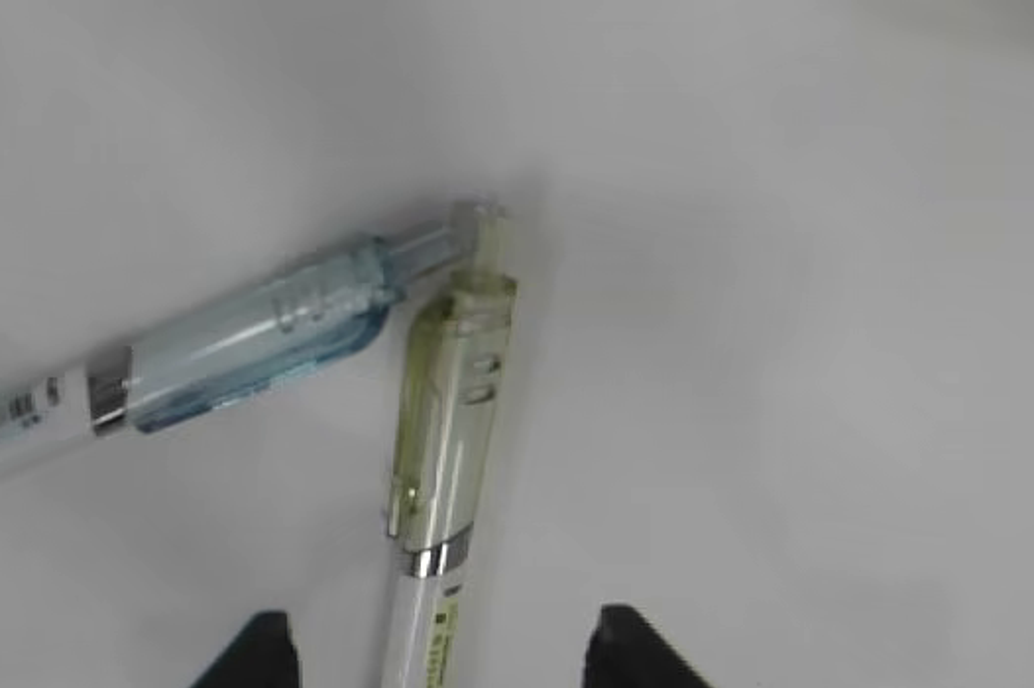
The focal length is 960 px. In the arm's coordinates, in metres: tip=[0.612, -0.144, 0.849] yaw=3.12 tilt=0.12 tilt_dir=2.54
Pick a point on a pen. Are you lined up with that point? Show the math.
Pen: at (457, 343)
Going straight down, the gripper lands at: (404, 452)
Gap right in the image ~ 0.009 m
Gap up in the image ~ 0.019 m
Image right, in the arm's axes = (cos(yaw), sin(yaw)) = (cos(3.12), sin(3.12)) = (-1.000, 0.022)
Image up, in the arm's axes = (-sin(yaw), cos(yaw)) = (-0.022, -1.000)
Move = gap right * image right + gap up * image up = 0.009 * (-1.000, 0.022) + 0.019 * (-0.022, -1.000) = (-0.009, -0.019) m
New position = tip + move = (0.612, -0.144) + (-0.009, -0.019) = (0.603, -0.163) m
Distance to move = sqrt((-0.009)**2 + (-0.019)**2) = 0.021 m
Lined up (within 0.02 m)? 0.021 >= 0.02, so no
